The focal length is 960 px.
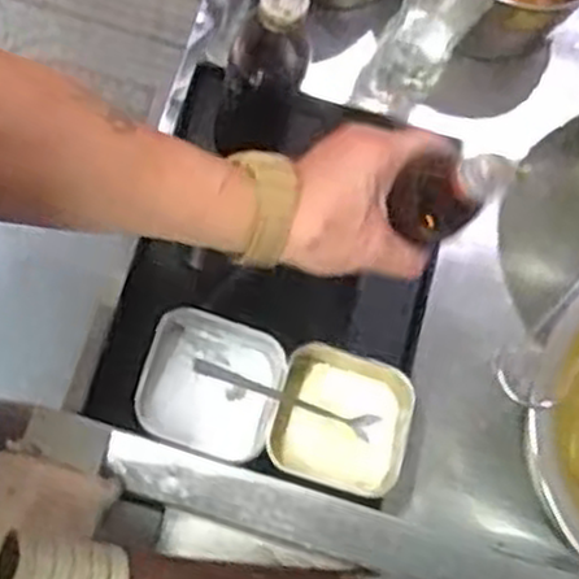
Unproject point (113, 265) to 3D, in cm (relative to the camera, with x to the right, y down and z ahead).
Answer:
(-30.5, -4.2, 164.0)

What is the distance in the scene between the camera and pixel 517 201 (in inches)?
38.22

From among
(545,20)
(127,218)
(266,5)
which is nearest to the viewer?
(127,218)

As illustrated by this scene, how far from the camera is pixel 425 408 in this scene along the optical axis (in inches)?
33.62

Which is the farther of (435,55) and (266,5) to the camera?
(435,55)

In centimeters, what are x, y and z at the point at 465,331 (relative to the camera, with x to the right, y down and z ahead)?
(14.9, 3.6, 85.5)

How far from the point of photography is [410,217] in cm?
67.5

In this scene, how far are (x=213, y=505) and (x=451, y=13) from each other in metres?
0.452

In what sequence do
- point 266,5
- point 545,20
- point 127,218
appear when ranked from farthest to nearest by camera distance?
point 545,20 > point 266,5 > point 127,218

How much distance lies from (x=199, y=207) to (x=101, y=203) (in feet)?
0.202

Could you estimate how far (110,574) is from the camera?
636 millimetres

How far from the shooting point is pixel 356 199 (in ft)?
2.124

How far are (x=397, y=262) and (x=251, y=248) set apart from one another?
10.5 centimetres

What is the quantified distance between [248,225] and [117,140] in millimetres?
107

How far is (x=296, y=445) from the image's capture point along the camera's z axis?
77.3 cm

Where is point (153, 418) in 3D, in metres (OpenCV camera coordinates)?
(-0.109, 0.103, 0.760)

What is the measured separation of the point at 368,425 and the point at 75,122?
38.1 cm

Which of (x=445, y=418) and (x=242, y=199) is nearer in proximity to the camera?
(x=242, y=199)

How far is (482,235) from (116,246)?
906 millimetres

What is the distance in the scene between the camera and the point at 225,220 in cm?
60.4

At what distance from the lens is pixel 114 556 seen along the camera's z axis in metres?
0.649

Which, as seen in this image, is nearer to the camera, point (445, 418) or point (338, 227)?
point (338, 227)

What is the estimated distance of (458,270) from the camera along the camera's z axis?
0.846 meters
